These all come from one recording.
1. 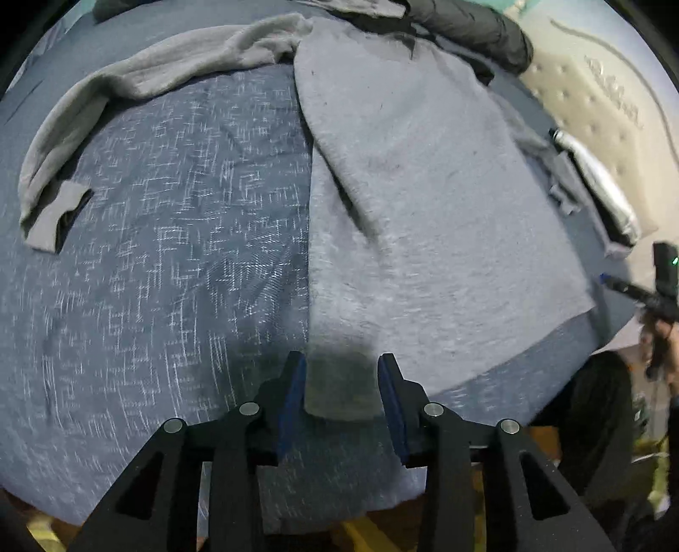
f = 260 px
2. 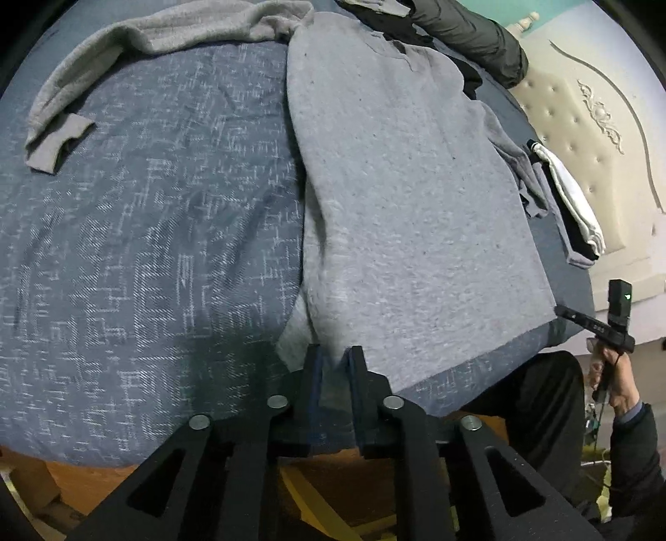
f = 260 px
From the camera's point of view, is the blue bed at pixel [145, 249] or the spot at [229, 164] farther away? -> spot at [229, 164]
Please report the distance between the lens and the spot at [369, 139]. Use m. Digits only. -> 0.235
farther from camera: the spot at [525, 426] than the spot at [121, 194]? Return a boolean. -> True
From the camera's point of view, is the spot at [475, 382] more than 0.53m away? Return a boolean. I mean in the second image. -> False
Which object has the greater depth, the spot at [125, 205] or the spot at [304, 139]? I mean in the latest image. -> spot at [304, 139]
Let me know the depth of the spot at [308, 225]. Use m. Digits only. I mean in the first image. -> 0.178
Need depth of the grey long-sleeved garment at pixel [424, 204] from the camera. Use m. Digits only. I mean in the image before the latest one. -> 0.222
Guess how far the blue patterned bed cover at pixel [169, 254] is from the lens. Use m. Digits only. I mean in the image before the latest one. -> 0.140
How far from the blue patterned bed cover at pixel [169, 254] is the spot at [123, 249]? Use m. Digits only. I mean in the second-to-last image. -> 0.038
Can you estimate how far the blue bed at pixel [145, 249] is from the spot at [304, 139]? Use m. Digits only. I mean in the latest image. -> 0.147
